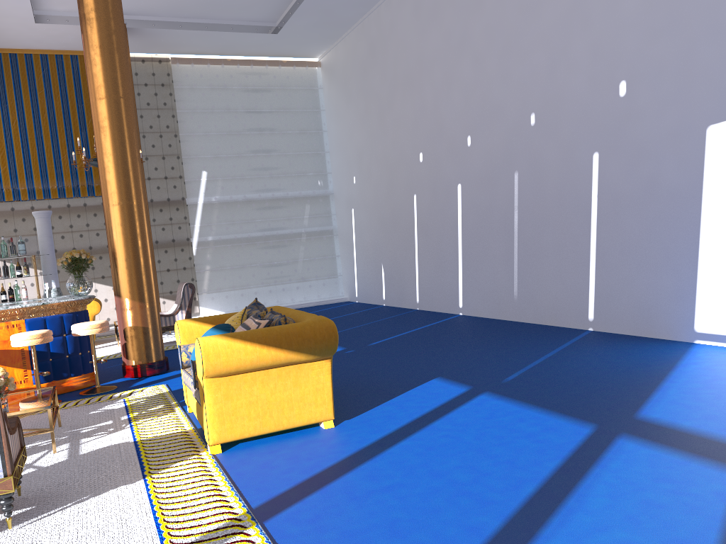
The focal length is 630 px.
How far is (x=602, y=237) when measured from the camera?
745cm

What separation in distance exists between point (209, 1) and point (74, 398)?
801 cm

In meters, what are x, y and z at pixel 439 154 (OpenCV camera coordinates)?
(1.06, -2.09, 10.56)

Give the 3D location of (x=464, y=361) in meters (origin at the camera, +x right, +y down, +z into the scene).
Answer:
(0.93, 0.88, 6.70)

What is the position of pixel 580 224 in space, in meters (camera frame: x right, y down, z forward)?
(2.51, -0.67, 7.76)

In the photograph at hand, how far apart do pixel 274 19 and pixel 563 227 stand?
8037mm

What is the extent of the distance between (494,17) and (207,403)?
6.95 m

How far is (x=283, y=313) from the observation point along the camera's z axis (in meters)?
5.45

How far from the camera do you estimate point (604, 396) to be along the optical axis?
4861 mm

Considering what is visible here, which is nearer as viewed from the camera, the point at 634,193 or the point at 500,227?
the point at 634,193

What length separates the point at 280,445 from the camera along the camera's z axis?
14.6 feet

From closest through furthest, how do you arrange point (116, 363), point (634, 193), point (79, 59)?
point (634, 193) → point (116, 363) → point (79, 59)

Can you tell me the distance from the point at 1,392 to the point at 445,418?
343 cm

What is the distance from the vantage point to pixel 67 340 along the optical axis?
7216 mm

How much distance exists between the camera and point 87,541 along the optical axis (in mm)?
3170

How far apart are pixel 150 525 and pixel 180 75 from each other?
12272 millimetres

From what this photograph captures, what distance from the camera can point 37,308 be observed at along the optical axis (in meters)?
6.96

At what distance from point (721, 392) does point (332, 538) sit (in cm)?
327

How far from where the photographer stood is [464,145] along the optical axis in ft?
32.3

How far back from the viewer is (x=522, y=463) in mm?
3651

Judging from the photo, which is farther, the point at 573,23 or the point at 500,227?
the point at 500,227

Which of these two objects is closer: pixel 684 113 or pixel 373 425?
pixel 373 425

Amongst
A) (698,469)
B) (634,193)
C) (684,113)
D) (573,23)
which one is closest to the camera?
(698,469)
